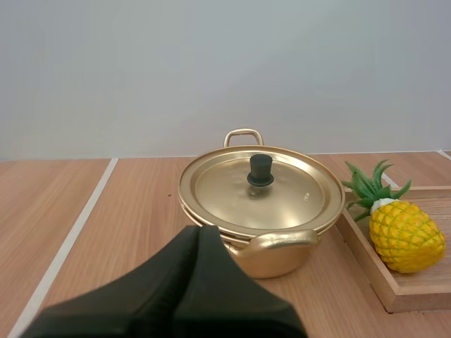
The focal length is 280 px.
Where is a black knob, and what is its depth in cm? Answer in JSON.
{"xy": [258, 177], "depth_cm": 27.9}
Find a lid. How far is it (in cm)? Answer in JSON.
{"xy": [249, 190], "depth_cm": 27.3}
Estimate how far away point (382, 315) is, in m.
0.24
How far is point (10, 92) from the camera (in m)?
0.41
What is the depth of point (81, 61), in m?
0.40
